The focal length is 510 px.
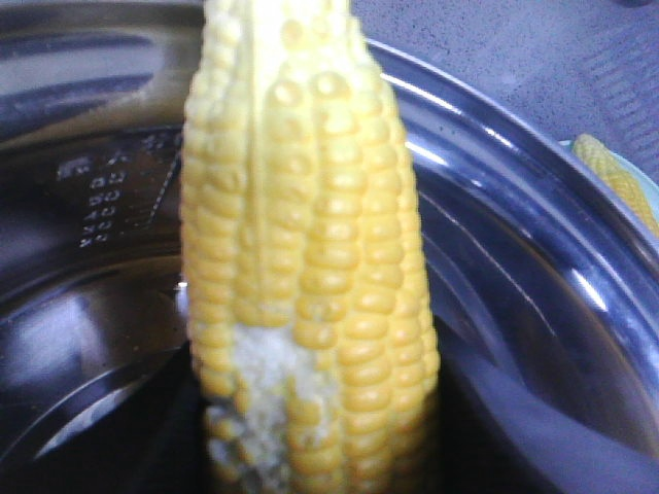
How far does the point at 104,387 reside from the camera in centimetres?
16.0

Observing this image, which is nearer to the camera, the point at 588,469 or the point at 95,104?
the point at 588,469

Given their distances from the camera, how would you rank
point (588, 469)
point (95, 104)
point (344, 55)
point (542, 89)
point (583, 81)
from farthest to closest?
point (583, 81)
point (542, 89)
point (95, 104)
point (344, 55)
point (588, 469)

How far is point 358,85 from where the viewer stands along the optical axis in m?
0.083

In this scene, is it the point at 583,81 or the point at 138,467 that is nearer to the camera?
the point at 138,467

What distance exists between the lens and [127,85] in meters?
0.117

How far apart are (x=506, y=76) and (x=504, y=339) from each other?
0.287 metres

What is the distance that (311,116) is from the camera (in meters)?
0.079

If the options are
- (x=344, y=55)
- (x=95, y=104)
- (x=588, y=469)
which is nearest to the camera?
(x=588, y=469)

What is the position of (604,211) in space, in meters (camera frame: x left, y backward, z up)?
(-0.072, -0.128, 0.003)

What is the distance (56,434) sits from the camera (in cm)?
15.4

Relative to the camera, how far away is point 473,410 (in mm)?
78

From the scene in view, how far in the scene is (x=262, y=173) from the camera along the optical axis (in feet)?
0.259

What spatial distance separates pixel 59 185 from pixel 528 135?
0.116 metres

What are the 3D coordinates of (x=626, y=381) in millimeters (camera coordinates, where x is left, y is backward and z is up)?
(-83, -138, -43)

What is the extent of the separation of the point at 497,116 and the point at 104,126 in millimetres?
97

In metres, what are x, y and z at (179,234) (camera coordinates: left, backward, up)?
(0.041, -0.152, -0.003)

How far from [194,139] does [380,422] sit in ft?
0.181

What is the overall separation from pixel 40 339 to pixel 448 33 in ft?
1.101

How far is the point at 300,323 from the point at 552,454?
39mm

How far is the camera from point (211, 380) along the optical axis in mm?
85

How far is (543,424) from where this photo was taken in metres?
0.072
